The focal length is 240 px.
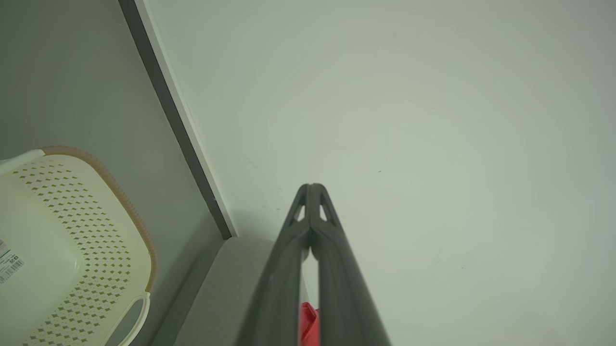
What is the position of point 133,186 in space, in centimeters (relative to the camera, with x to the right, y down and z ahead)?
(-42.7, 0.2, 53.7)

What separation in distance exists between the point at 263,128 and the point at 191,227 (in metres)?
0.405

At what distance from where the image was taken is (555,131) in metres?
0.538

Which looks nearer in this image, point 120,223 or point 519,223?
point 120,223

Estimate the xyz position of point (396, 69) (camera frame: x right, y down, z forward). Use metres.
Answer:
(0.195, -0.269, 0.538)

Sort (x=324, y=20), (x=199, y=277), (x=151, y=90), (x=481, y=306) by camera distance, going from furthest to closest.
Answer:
(x=481, y=306) > (x=199, y=277) > (x=151, y=90) > (x=324, y=20)

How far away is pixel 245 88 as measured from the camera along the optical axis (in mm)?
579

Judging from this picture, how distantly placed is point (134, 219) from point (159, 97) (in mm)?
380

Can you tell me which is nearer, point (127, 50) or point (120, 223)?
point (120, 223)

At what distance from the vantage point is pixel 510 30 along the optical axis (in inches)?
18.30

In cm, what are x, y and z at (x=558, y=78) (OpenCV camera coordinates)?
(53.5, -23.5, 48.1)

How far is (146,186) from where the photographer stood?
22.63 inches

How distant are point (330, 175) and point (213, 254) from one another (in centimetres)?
48.9

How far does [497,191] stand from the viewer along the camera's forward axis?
641mm

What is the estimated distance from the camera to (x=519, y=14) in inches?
17.51

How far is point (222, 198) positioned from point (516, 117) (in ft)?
2.788

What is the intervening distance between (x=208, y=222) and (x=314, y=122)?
20.99 inches

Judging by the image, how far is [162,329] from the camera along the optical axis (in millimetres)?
584

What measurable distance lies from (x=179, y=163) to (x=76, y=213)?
35.7 cm

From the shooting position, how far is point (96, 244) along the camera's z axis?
15.58 inches

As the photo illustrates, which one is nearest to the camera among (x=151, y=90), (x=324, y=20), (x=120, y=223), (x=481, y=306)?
(x=120, y=223)

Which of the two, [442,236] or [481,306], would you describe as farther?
[481,306]

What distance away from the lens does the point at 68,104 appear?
1.301 feet
